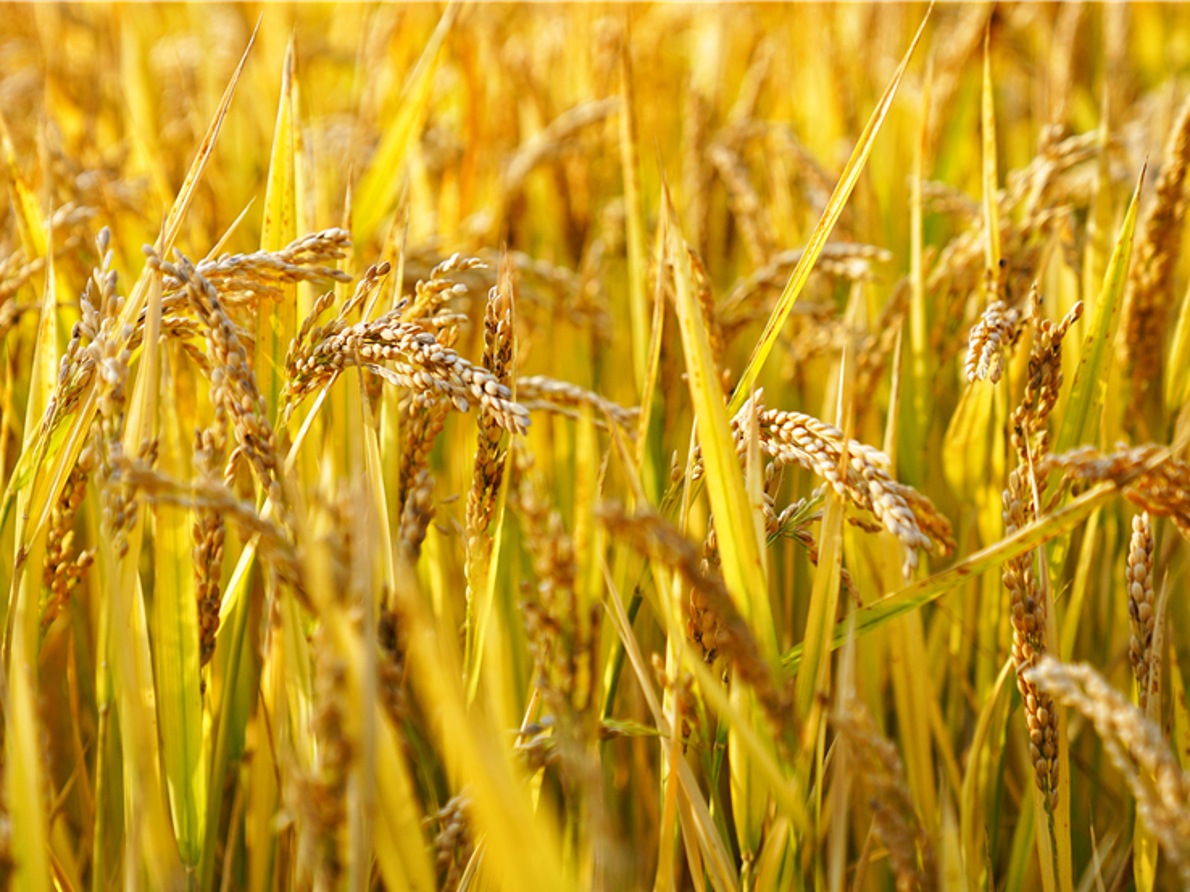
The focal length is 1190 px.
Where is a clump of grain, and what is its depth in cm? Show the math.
Location: (1031, 639)
Endpoints: (1015, 471), (1050, 807)
Size in pixels = √((1050 − 1015)² + (807 − 471)²) = 338 px
True size ≈ 9.1 cm
Distance from the camera = focal length × true size ÷ size in pixels = 1190 × 9.1 ÷ 338 = 32.0 cm
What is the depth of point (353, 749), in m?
0.241
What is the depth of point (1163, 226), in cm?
46.6
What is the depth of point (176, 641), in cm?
34.5
